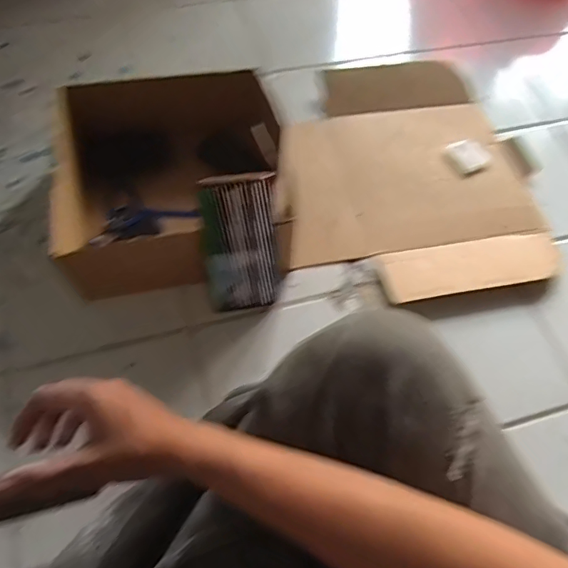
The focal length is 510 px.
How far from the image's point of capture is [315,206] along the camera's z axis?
0.66 metres

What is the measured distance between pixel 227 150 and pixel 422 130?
0.955 feet

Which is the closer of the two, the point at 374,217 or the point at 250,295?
the point at 250,295

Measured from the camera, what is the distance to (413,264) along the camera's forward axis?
63.1cm

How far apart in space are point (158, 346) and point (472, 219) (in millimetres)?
434

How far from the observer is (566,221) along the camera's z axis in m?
0.71

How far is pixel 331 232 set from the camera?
2.137 ft

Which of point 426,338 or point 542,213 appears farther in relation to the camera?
point 542,213

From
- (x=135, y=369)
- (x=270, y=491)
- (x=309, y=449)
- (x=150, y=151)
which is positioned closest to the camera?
(x=270, y=491)

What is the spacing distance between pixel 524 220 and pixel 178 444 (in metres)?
0.56

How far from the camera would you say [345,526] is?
0.937 feet

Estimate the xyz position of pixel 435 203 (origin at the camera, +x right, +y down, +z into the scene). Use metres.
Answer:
(0.206, -0.109, 0.687)

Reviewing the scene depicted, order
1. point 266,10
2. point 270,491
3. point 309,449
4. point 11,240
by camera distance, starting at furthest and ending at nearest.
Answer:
point 266,10, point 11,240, point 309,449, point 270,491

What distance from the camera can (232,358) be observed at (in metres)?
0.57

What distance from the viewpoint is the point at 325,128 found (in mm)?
721

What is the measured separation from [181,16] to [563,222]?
68.0 cm

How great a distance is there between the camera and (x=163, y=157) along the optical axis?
2.305ft

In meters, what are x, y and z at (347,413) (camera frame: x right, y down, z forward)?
(0.042, 0.084, 0.329)

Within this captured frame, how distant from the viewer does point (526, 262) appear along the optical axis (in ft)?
2.12

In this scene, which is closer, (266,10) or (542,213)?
(542,213)

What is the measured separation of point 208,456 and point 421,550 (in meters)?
0.14

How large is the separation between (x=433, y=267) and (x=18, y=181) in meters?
0.55

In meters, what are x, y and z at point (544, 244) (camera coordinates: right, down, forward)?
(0.342, -0.052, 0.663)
